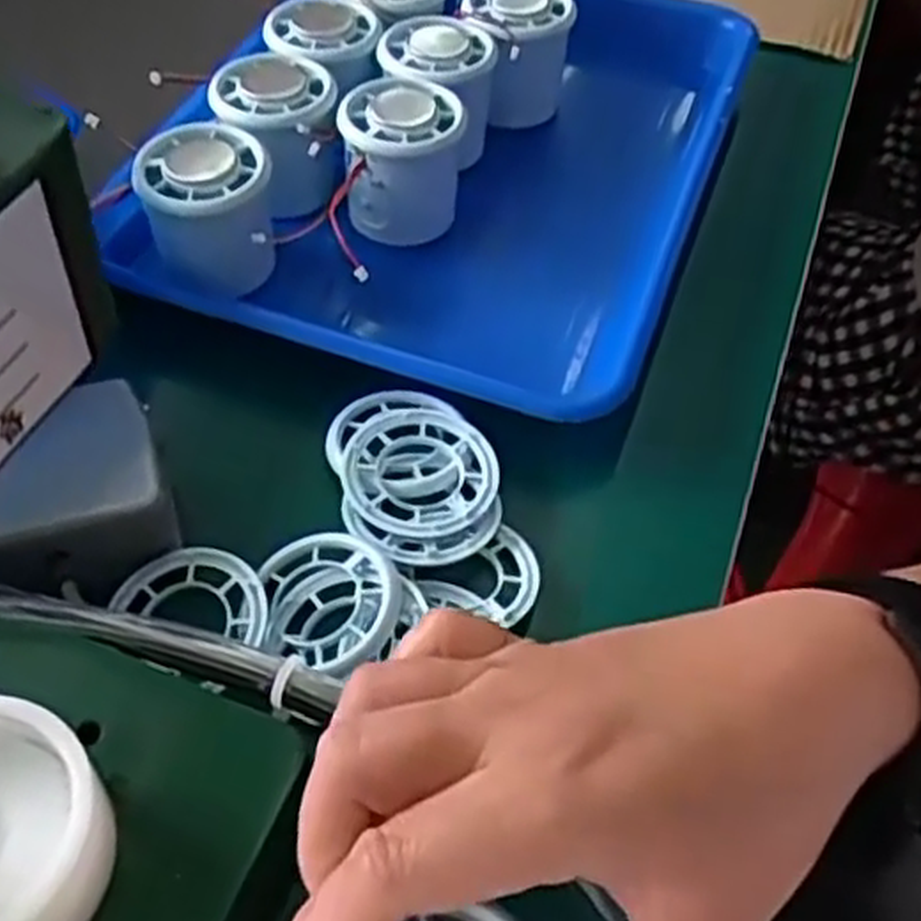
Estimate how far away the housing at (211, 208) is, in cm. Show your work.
Edge pixels: (214, 122), (214, 288)
True span ≈ 7.2 cm
Span in pixels = 288 − 122 = 166 px
Focal length ≈ 1030 px
Depth = focal length × true span / span in pixels = 1030 × 7.2 / 166 = 44.7 cm
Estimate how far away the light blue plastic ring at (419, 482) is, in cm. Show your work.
Edge pixels: (338, 475), (500, 473)
True span ≈ 6.0 cm
Span in pixels = √((500 − 338)² + (475 − 473)²) = 162 px
Depth = focal length × true span / span in pixels = 1030 × 6.0 / 162 = 38.1 cm
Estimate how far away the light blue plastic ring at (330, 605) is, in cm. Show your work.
Edge pixels: (335, 532), (335, 678)
True span ≈ 4.9 cm
Span in pixels = 678 − 532 = 146 px
Depth = focal length × true span / span in pixels = 1030 × 4.9 / 146 = 34.6 cm
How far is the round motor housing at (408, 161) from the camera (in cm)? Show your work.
Edge pixels: (400, 79), (400, 247)
True span ≈ 7.8 cm
Span in pixels = 247 − 79 = 168 px
Depth = focal length × true span / span in pixels = 1030 × 7.8 / 168 = 47.8 cm
